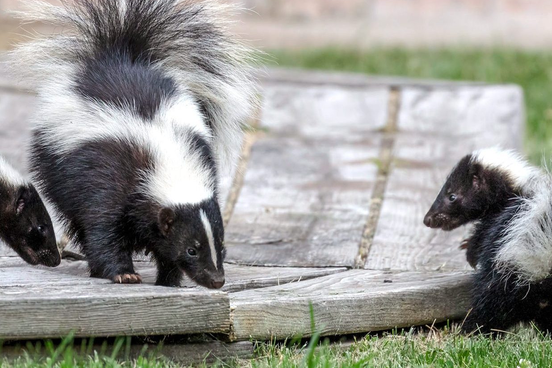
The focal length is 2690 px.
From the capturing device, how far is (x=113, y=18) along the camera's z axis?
903cm

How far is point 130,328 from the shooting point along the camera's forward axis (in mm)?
7203

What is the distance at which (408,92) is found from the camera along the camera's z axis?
548 inches

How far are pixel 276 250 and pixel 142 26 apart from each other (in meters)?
0.92

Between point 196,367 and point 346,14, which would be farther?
point 346,14

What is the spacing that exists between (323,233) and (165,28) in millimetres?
1089

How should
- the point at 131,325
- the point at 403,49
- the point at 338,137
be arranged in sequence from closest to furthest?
1. the point at 131,325
2. the point at 338,137
3. the point at 403,49

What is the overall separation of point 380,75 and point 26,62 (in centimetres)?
693

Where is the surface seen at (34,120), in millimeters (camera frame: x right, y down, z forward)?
(-805, -210, 8935)

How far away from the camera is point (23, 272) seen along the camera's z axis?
8161 millimetres

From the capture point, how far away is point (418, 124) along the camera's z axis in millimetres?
12875

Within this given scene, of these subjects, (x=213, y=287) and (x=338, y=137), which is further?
(x=338, y=137)

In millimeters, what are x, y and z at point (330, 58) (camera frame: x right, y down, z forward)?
(353, -803, 17313)

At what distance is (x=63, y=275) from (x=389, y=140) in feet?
14.4

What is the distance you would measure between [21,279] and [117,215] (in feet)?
1.79

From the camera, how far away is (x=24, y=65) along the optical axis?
924 cm

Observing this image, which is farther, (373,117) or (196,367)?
(373,117)

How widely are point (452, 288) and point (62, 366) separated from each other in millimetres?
2360

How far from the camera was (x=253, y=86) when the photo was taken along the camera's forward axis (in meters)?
9.64

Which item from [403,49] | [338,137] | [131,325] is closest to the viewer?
[131,325]

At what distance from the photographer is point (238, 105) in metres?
9.50

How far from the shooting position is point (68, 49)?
911cm

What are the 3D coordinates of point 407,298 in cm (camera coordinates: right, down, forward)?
(40, 35, 828)
